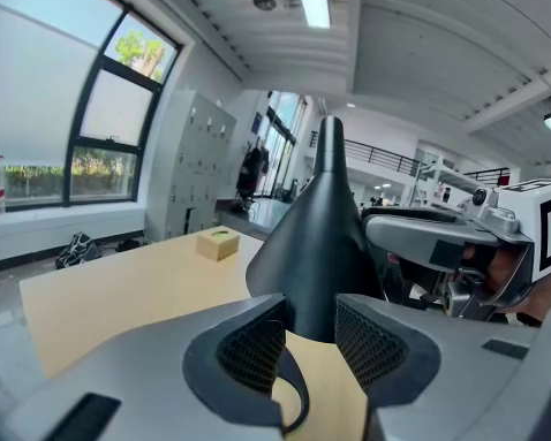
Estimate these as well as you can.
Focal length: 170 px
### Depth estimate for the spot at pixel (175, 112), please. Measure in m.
1.70 m

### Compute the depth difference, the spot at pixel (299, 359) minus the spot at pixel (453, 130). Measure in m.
-1.24 m

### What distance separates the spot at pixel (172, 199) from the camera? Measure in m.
1.92 m

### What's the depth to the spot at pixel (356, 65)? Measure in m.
1.56 m

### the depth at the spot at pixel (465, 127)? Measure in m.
1.45 m

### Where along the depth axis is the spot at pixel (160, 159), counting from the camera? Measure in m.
1.84 m

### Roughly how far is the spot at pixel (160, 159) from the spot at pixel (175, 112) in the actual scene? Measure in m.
0.56 m

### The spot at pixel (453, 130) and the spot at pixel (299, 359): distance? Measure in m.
3.31 m

